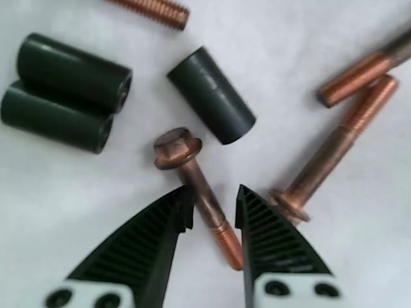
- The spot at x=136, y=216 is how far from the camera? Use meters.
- The spot at x=136, y=216 sits about 0.108 meters away.
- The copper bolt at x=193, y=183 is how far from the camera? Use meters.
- The copper bolt at x=193, y=183 sits about 0.123 meters away.
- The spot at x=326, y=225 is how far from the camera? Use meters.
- The spot at x=326, y=225 sits about 0.140 meters away.
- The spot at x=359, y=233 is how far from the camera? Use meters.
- The spot at x=359, y=233 sits about 0.142 meters away.
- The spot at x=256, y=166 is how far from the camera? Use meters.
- The spot at x=256, y=166 sits about 0.129 meters away.
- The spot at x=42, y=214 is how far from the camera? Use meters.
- The spot at x=42, y=214 sits about 0.130 meters away.
